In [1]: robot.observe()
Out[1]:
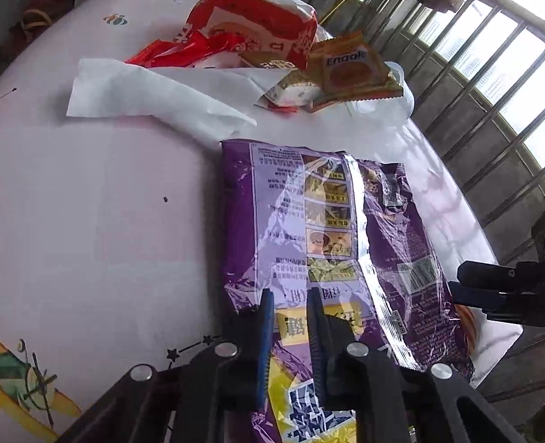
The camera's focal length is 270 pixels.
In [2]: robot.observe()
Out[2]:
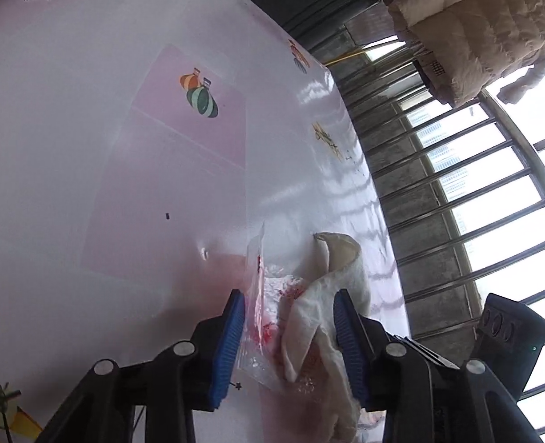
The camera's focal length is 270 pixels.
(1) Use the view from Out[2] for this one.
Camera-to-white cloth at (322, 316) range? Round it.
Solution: 17 centimetres
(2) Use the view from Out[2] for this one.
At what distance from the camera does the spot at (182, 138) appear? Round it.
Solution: 16 centimetres
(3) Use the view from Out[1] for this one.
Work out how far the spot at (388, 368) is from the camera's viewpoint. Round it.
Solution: 6 centimetres
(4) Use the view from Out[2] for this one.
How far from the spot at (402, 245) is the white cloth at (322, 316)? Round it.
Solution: 100 centimetres
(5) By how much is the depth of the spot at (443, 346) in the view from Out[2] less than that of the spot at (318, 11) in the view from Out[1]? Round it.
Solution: 46 centimetres
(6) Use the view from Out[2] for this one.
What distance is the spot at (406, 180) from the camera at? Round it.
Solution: 109 centimetres
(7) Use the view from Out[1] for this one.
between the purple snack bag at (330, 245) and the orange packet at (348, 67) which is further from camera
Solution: The orange packet
